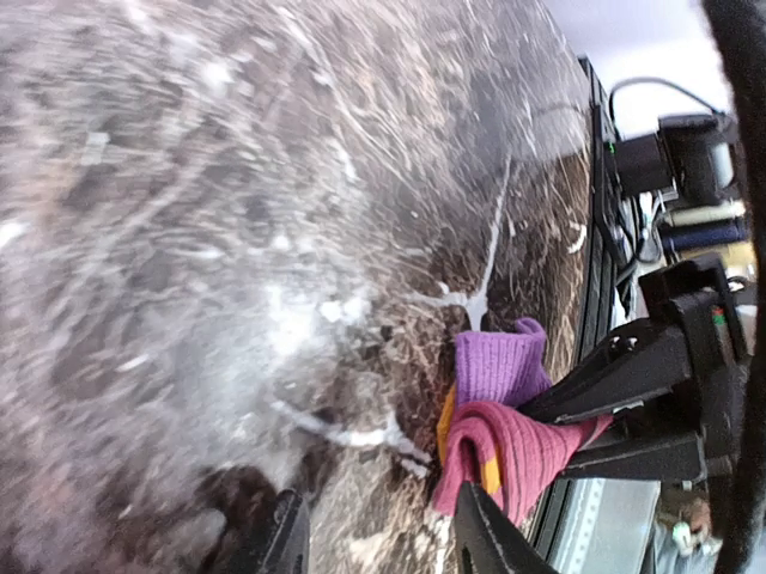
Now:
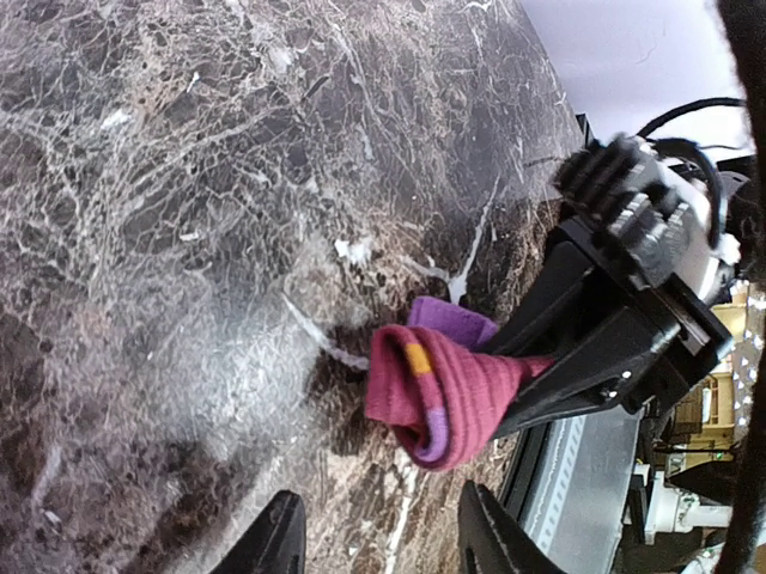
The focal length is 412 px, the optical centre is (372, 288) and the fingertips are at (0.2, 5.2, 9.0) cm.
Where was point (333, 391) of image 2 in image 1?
[347, 478]
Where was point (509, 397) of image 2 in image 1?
[559, 468]
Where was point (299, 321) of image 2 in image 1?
[293, 417]
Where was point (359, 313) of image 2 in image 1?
[365, 383]
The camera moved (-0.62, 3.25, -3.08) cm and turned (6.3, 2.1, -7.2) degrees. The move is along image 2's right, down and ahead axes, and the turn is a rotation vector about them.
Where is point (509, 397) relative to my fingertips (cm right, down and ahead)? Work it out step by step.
In image 1: (559, 468)
Lens distortion: too large to triangulate
Depth ≈ 14.0 cm
Right of the camera ≈ 4.9 cm
Down from the camera ≈ 4.0 cm
From the fingertips = (right, down, depth) - fingertips = (4.9, 4.0, 14.0) - (0.2, 5.2, 9.0) = (4.7, -1.2, 5.0) cm
Would closing now pinch that exact spot? no
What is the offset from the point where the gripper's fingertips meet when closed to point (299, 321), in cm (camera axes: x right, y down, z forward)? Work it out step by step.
In image 1: (293, 417)
Lens distortion: small
Corrected for the turn = (293, 417) rotated by (-6.3, -2.1, 7.2) degrees = (254, 457)
Disparity in y = 457 - 321 = 136 px
Pixels from centre = 457 - 288 = 169 px
Depth = (focal length × move down - pixels from centre × move ahead) / disparity = (412 × 3.25 - 169 × (-3.08)) / 136 = (1339 - (-520.52)) / 136 = 1859.52 / 136 = 13.7 cm
Right of the camera = (x - centre x) × depth / focal length = (299 - 372) × 13.7 / 412 = -2.4 cm
Down from the camera = (y - centre y) × depth / focal length = (321 - 288) × 13.7 / 412 = 1.1 cm
From the fingertips = (right, down, depth) - fingertips = (-2.4, 1.1, 13.7) - (0.2, 5.2, 9.0) = (-2.6, -4.1, 4.7) cm
Would closing now pinch that exact spot? no
